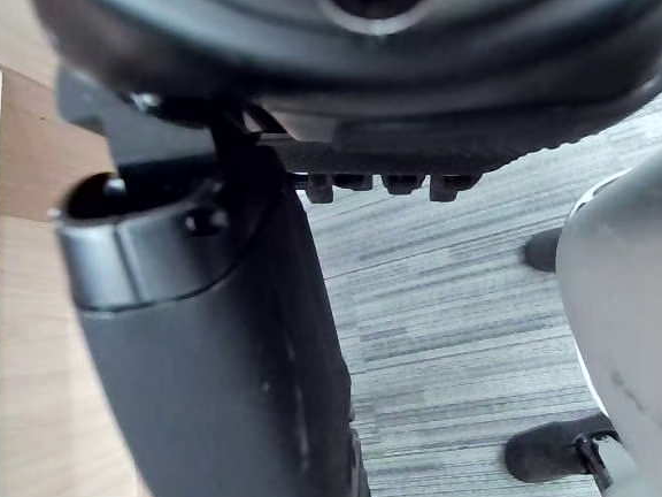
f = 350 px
Checking pixel (246, 455) against pixel (40, 488), the farther from the camera turns out to be pixel (40, 488).
From the lens, pixel (41, 490) is about 52.2 cm away.
When pixel (626, 242) and pixel (303, 315) are compared by camera distance, the farther is pixel (626, 242).
The distance between the lens and pixel (44, 465) is 53.3 cm.
